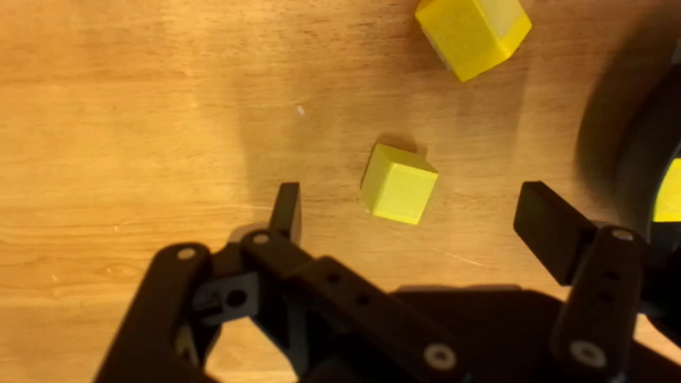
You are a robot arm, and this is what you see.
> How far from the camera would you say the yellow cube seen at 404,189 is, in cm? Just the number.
21.5
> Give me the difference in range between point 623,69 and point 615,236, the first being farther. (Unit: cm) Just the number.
11.1
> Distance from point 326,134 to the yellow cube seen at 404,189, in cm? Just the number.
5.7
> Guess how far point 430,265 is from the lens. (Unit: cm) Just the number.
26.4
